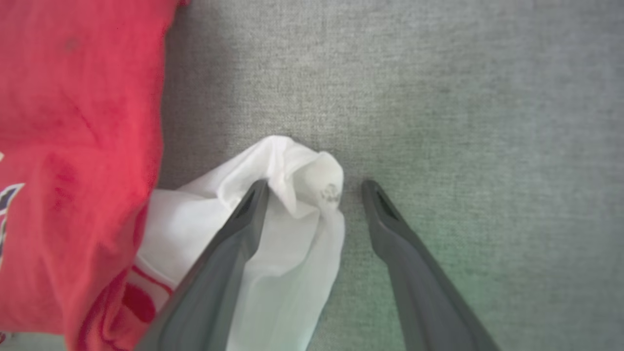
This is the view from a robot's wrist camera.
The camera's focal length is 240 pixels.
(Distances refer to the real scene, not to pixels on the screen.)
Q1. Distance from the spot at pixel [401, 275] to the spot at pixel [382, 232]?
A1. 0.6 inches.

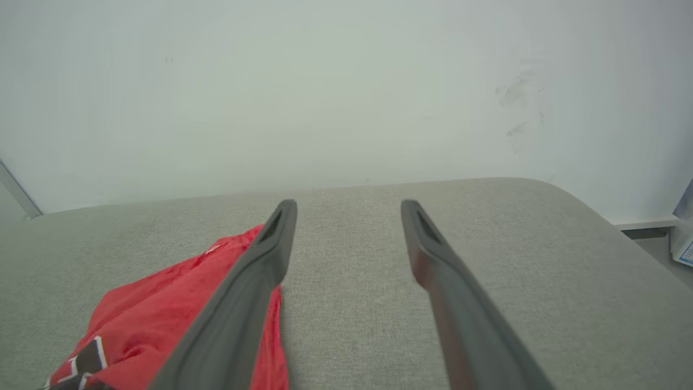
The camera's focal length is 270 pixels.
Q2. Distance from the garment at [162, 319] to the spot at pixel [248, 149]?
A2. 19.4 inches.

